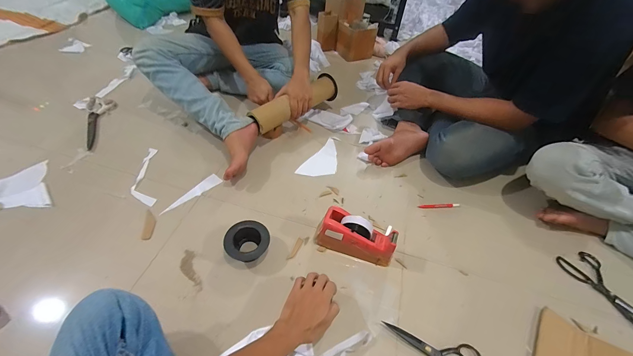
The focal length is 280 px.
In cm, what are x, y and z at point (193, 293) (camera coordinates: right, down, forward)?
(-28.5, 26.7, 64.6)

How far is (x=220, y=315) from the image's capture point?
620mm

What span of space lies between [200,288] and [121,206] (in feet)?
1.609

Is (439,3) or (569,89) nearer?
(569,89)

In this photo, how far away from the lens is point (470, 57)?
5.280 ft

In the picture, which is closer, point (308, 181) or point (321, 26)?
point (308, 181)

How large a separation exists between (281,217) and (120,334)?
0.435 m

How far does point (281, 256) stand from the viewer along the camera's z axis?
71.6 centimetres

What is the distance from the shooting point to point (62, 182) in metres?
0.855

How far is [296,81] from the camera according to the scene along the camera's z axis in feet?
3.228

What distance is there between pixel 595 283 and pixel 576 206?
205 mm

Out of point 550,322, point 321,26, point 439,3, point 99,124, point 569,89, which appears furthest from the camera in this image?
point 439,3

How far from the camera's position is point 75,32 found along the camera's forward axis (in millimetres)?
1661

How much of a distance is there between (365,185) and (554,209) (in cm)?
59.9

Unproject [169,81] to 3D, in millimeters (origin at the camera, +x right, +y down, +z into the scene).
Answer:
(-496, -325, 943)

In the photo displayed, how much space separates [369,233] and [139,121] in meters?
0.933

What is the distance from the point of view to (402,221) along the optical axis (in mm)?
821

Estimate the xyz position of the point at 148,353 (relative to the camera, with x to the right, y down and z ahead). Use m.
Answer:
(-0.267, 0.278, 0.444)

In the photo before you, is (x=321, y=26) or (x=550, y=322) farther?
(x=321, y=26)

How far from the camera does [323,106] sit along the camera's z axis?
3.816ft

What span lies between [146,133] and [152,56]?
0.268 m

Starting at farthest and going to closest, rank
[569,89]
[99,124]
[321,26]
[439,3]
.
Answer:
[439,3]
[321,26]
[99,124]
[569,89]

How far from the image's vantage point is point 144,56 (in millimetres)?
922
